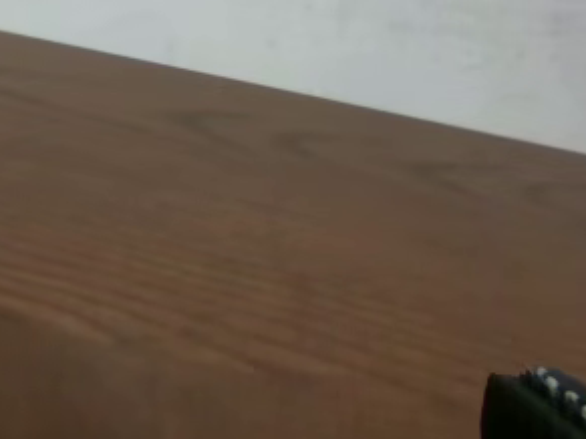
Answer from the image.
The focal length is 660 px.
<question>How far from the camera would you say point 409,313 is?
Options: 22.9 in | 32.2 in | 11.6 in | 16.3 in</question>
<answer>16.3 in</answer>
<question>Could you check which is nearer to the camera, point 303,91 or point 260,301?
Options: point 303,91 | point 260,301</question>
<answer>point 260,301</answer>
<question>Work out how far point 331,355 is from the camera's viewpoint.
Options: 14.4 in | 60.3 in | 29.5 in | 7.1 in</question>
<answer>14.4 in</answer>
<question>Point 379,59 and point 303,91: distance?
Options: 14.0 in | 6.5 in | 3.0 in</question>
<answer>3.0 in</answer>
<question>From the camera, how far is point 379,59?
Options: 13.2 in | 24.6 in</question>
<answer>24.6 in</answer>
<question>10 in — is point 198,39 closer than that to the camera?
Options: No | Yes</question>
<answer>No</answer>
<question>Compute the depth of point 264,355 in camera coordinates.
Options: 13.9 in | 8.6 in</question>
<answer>13.9 in</answer>
